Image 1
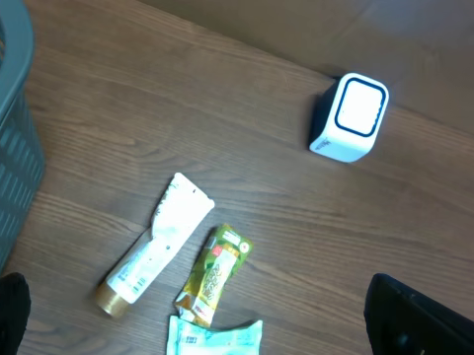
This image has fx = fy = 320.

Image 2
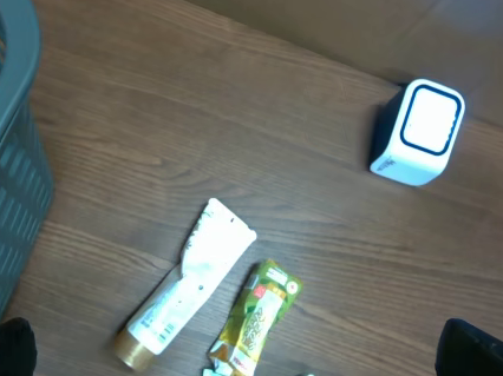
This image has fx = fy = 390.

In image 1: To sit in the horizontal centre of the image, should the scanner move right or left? Left.
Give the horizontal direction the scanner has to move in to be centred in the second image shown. Left.
